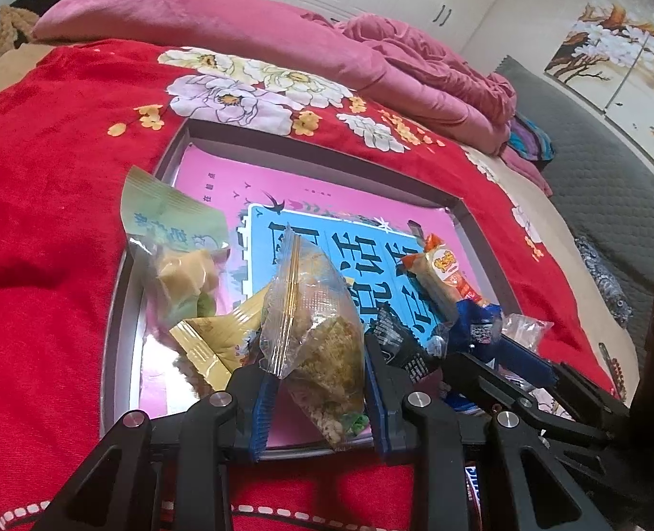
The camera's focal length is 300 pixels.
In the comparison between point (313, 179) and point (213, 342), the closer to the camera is point (213, 342).
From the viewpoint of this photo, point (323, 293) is 10.6 centimetres away.
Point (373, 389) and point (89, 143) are 26.3 centimetres apart.
